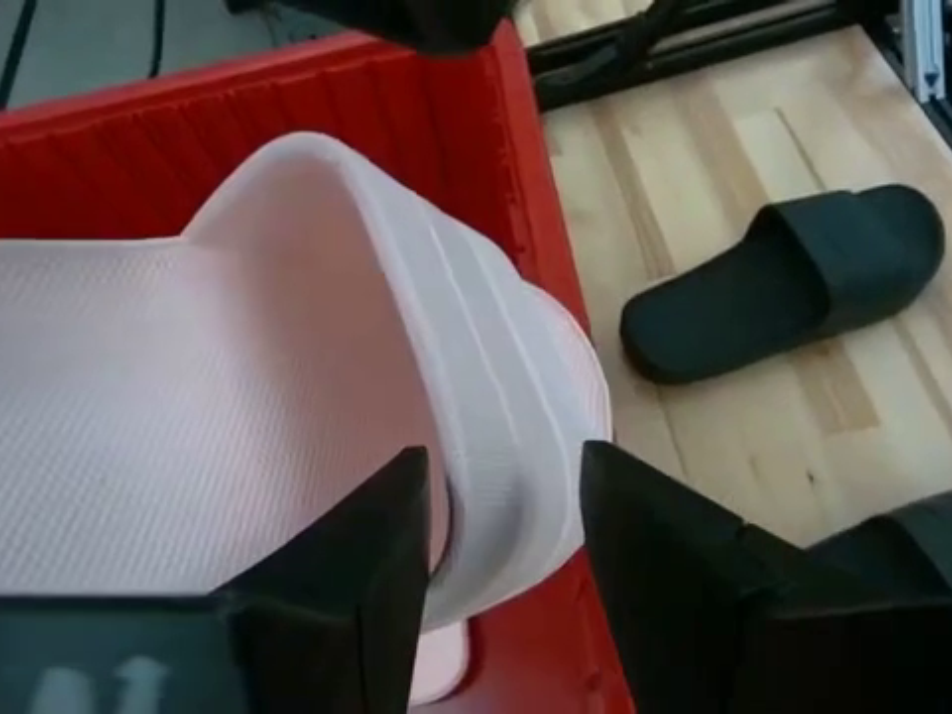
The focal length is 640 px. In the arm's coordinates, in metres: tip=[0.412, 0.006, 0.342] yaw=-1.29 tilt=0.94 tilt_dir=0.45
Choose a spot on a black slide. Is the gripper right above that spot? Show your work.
Black slide: pixel (833, 260)
Where the gripper would land: (601, 689)
Error right in the image: about 0.188 m
Error up in the image: about 0.245 m
Image right, in the arm's axes = (cos(yaw), sin(yaw)) = (cos(-1.29), sin(-1.29)) = (0.277, -0.961)
Image up, in the arm's axes = (-sin(yaw), cos(yaw)) = (0.961, 0.277)
Move = error right * image right + error up * image up = 0.188 * (0.277, -0.961) + 0.245 * (0.961, 0.277) = (0.288, -0.113) m
Goal = tip + move = (0.412, 0.006) + (0.288, -0.113) = (0.700, -0.107) m
Length of the move = sqrt(0.288^2 + (-0.113)^2) = 0.309 m
Lined up (within 0.02 m)? 0.309 >= 0.02, so no
